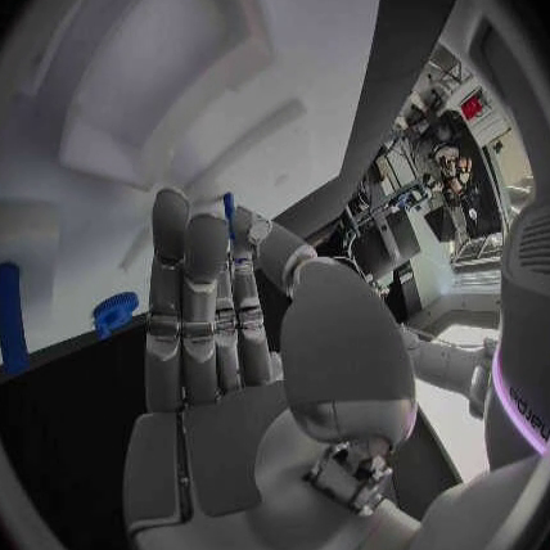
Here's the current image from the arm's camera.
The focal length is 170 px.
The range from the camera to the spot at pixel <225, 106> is 2.7 in.
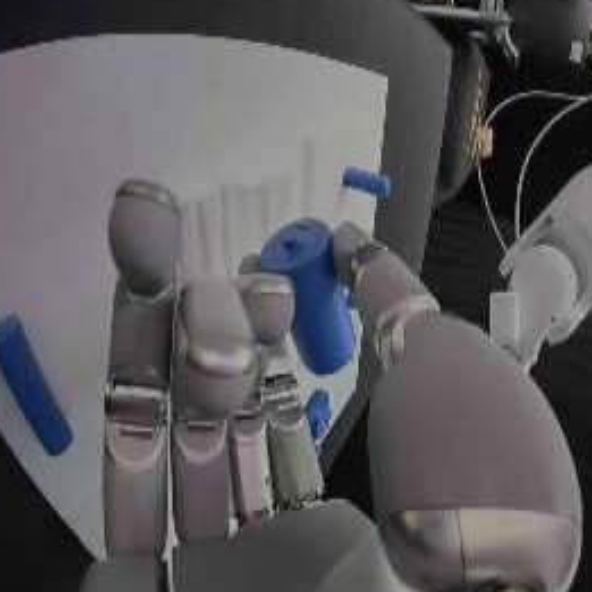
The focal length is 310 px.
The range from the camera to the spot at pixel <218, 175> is 6.8 in.
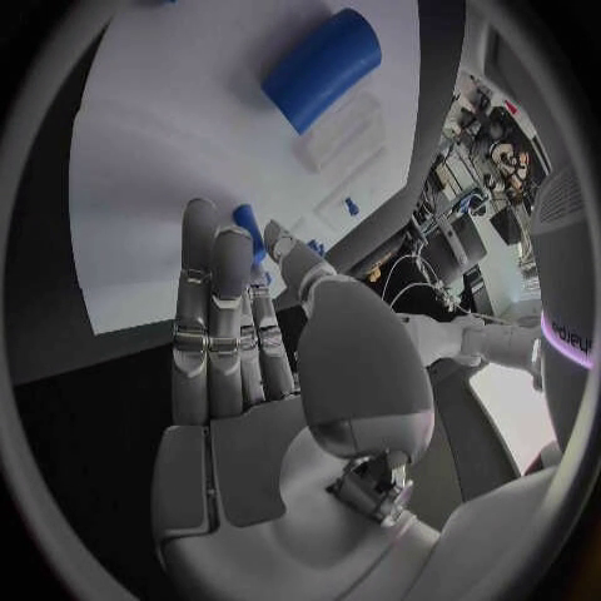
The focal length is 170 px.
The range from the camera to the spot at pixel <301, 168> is 5.4 in.
